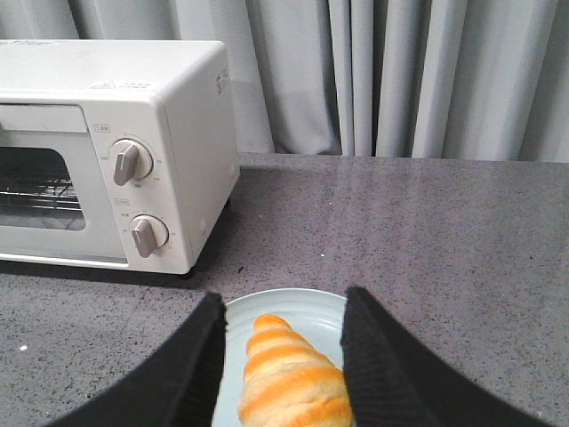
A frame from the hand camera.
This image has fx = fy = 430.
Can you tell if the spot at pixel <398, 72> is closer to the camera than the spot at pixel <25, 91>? No.
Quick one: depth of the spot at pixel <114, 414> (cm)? 6 centimetres.
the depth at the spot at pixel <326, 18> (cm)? 63 centimetres.
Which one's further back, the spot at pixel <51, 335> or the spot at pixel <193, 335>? The spot at pixel <51, 335>.
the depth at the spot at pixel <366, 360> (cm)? 9 centimetres.
